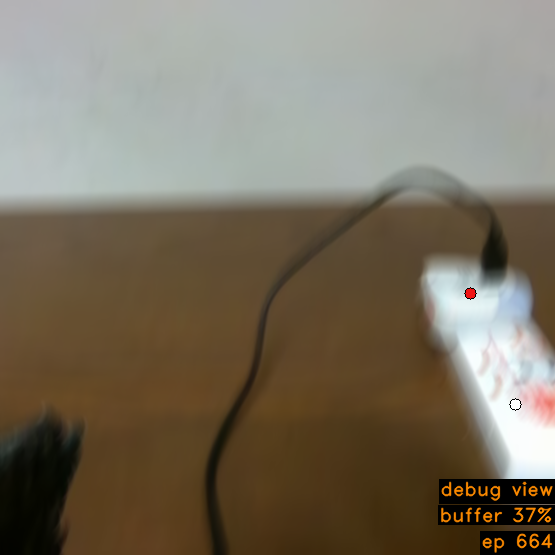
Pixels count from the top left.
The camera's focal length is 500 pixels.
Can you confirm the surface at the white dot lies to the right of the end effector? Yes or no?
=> yes
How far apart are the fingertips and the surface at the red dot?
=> around 10.6 in
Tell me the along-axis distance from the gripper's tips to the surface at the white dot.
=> around 6.5 in
